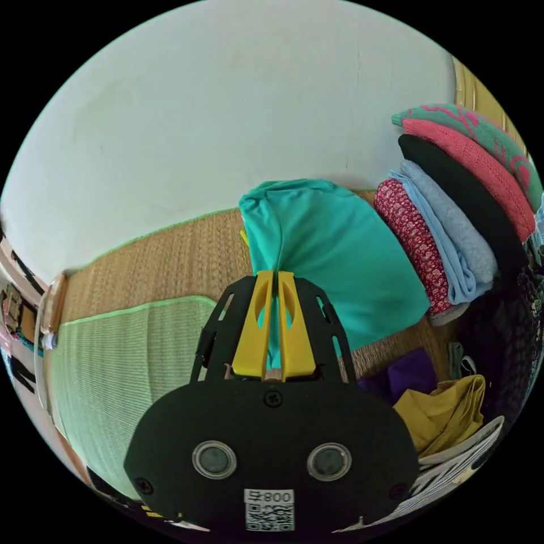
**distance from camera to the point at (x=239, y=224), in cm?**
roughly 43.6 cm

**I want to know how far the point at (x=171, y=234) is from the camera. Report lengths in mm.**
roughly 459 mm

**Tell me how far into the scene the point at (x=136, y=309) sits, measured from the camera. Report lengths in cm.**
roughly 34.0 cm

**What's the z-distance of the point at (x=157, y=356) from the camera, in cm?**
roughly 27.5 cm

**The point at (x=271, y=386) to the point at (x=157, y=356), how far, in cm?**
roughly 37.2 cm

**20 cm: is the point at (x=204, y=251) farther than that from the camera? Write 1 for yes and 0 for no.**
1

